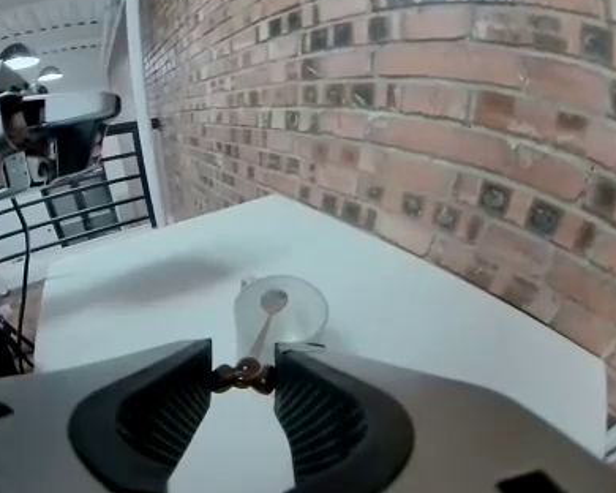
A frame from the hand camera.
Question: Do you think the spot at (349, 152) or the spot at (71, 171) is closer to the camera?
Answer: the spot at (71, 171)

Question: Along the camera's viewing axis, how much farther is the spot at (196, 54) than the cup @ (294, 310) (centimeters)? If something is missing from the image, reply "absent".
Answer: about 53 centimetres

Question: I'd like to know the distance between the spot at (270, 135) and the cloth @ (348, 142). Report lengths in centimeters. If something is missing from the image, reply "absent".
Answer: absent

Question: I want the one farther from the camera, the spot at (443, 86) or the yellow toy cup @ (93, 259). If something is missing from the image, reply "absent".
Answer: absent

